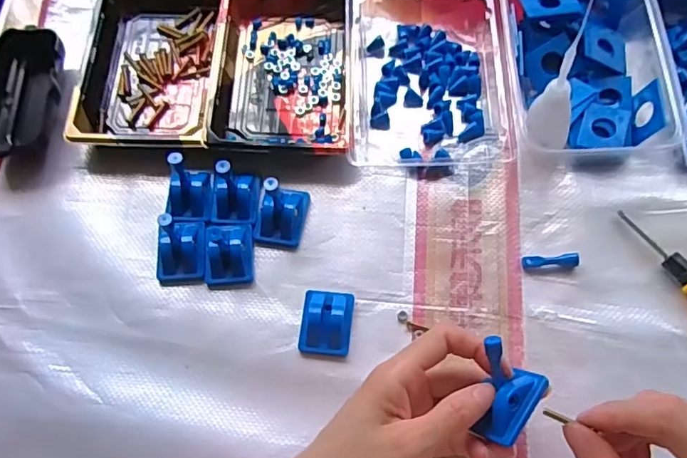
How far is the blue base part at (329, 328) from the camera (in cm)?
36.3
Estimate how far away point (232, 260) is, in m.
0.37
